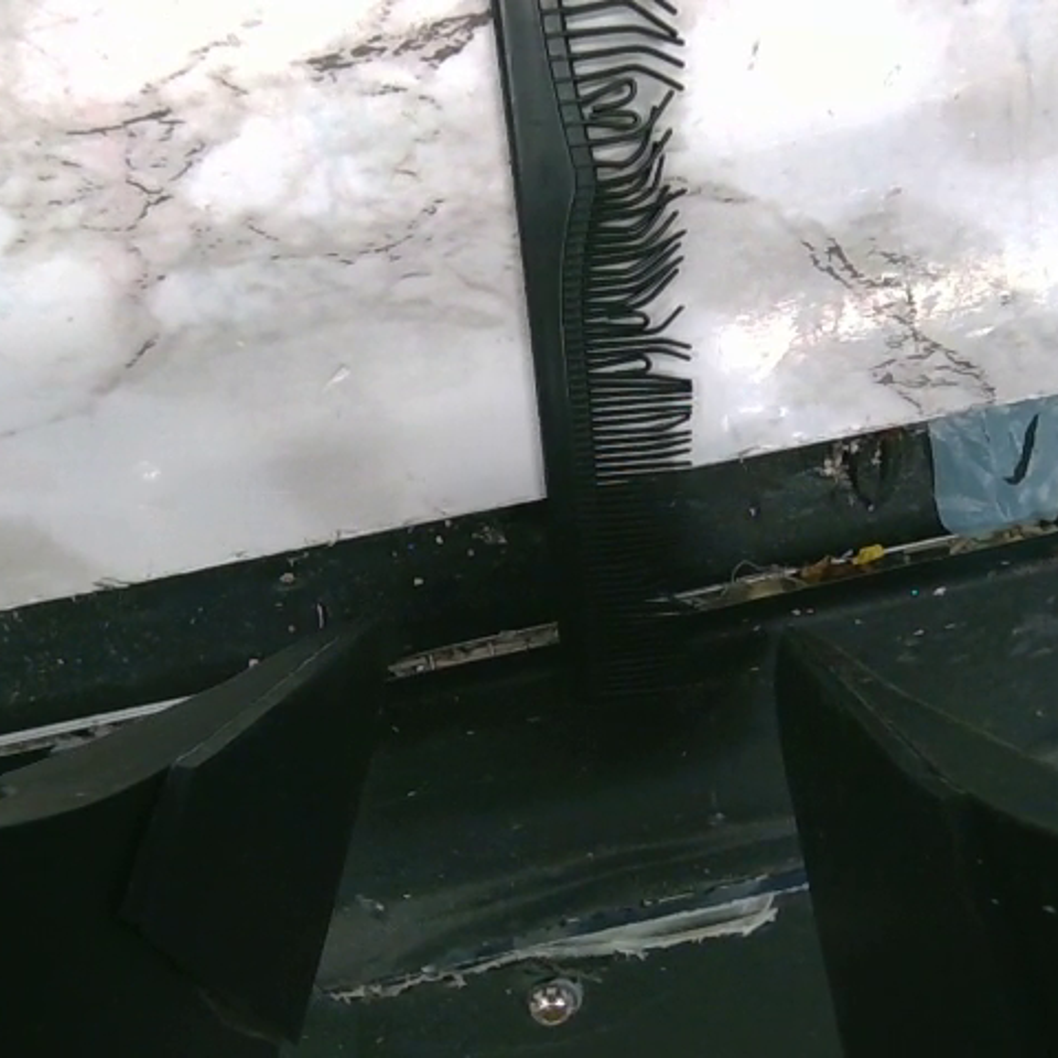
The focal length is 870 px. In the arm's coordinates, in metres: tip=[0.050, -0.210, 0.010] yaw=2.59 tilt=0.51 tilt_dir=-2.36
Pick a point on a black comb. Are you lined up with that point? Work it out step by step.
Black comb: pixel (589, 65)
Spot straight below the gripper: (567, 634)
Error right in the image ≈ 0.005 m
Error up in the image ≈ 0.090 m
Image right, in the arm's axes = (cos(yaw), sin(yaw)) = (cos(2.59), sin(2.59)) = (-0.852, 0.524)
Image up, in the arm's axes = (-sin(yaw), cos(yaw)) = (-0.524, -0.852)
Move = error right * image right + error up * image up = 0.005 * (-0.852, 0.524) + 0.090 * (-0.524, -0.852) = (-0.051, -0.074) m
Goal = tip + move = (0.050, -0.210) + (-0.051, -0.074) = (-0.001, -0.284) m
Distance to move = sqrt((-0.051)^2 + (-0.074)^2) = 0.090 m
Lined up (within 0.02 m)? 0.090 >= 0.02, so no
